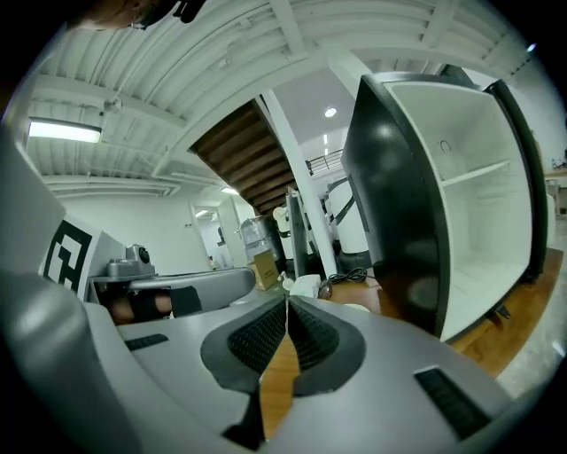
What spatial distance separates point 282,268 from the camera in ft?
8.510

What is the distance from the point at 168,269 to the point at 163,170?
7.651 ft

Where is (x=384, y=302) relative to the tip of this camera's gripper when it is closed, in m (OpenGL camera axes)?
(0.382, -0.212, -0.287)

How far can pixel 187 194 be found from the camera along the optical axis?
361.1cm

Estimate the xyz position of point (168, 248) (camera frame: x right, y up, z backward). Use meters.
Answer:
(-2.913, -0.442, -2.811)

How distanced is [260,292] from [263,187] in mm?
2477

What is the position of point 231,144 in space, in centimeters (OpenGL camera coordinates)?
(-100.7, 172.1, -227.9)

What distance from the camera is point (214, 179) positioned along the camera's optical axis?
3.587 metres

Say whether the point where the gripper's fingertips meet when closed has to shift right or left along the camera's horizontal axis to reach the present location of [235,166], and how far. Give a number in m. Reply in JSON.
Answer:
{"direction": "left", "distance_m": 1.040}

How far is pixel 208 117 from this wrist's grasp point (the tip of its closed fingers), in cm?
257.1

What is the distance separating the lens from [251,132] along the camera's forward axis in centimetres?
212.7

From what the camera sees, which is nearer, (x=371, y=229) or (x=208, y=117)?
(x=371, y=229)

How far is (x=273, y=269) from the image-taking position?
2371mm

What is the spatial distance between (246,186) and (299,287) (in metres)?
3.090

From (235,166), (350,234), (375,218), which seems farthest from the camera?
(235,166)

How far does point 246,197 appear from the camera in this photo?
353.3cm

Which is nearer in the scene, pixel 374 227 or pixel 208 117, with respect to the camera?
pixel 374 227

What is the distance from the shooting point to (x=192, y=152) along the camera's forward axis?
2.126 m

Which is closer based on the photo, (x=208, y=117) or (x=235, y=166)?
(x=208, y=117)

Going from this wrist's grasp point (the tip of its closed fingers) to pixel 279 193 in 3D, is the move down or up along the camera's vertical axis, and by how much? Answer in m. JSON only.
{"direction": "up", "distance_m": 1.061}

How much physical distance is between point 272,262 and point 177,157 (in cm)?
277.4

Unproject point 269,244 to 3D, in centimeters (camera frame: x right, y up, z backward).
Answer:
(-26.3, -26.0, -267.8)

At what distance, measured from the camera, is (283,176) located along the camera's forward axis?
3.176m

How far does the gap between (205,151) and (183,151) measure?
0.437m

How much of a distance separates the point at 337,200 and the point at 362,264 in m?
0.851

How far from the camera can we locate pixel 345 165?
0.467 m

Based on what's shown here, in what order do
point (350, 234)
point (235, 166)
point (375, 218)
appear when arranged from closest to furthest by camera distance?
1. point (375, 218)
2. point (350, 234)
3. point (235, 166)
